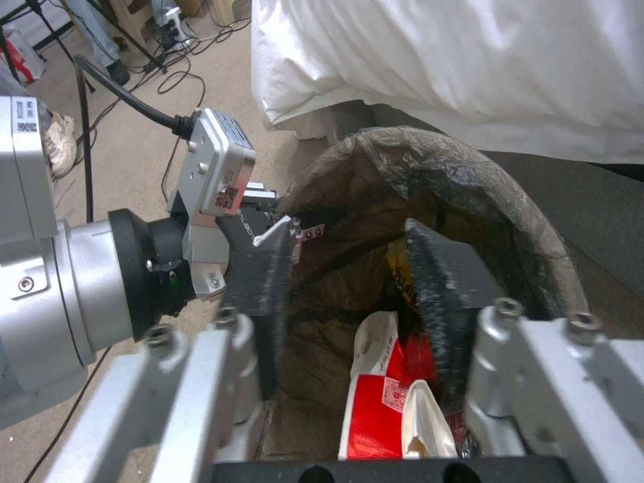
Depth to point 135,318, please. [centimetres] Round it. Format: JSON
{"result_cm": 22}

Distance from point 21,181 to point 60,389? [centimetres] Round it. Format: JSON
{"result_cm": 11}

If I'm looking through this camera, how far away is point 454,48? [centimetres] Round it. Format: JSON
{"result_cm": 43}

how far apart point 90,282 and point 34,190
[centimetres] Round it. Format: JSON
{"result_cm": 5}

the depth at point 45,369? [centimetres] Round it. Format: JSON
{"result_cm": 19}

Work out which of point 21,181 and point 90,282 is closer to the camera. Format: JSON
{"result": "point 21,181"}

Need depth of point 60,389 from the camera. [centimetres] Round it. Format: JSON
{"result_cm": 20}

